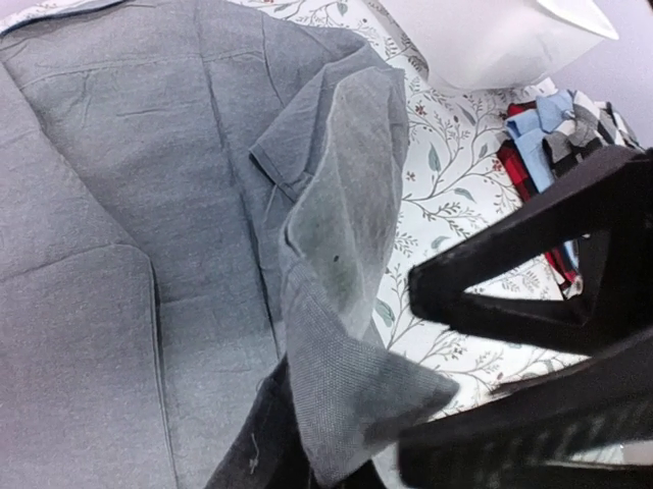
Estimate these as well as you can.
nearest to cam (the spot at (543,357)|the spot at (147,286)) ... spot at (147,286)
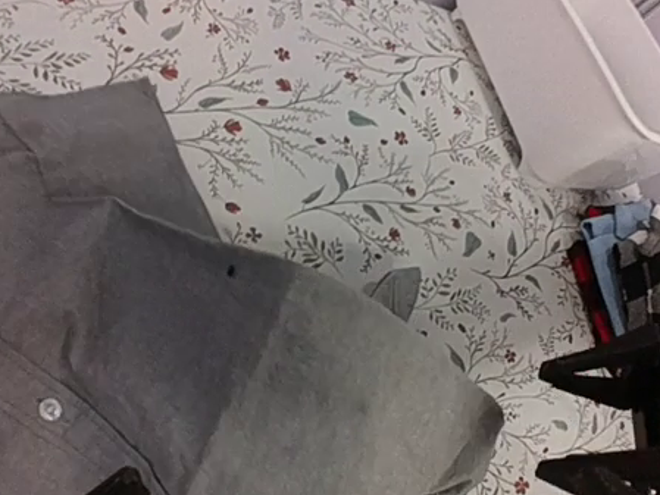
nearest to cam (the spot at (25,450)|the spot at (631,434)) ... spot at (25,450)
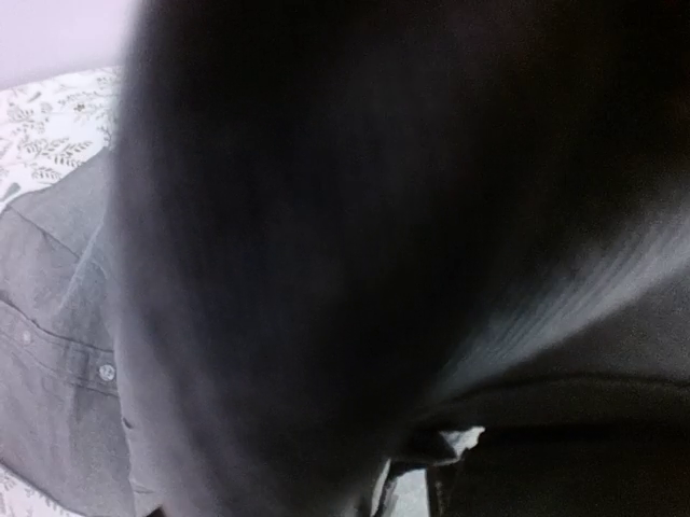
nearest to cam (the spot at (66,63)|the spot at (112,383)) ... spot at (112,383)
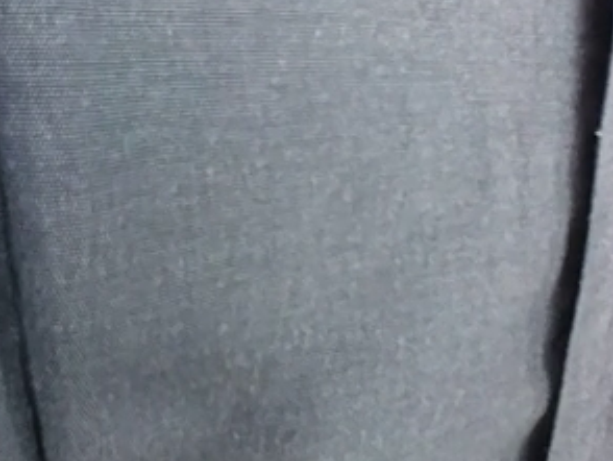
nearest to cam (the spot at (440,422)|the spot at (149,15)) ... spot at (149,15)
